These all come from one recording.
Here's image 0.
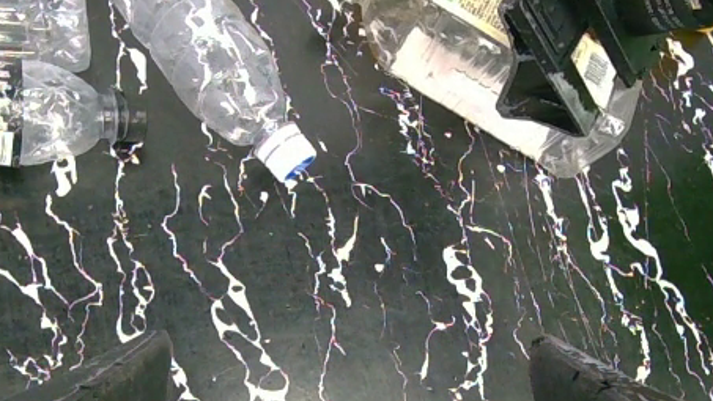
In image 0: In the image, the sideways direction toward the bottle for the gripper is left.
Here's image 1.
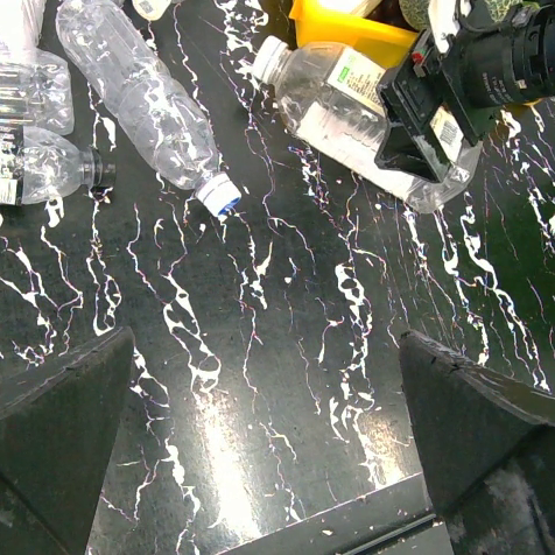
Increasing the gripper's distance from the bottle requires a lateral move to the right.
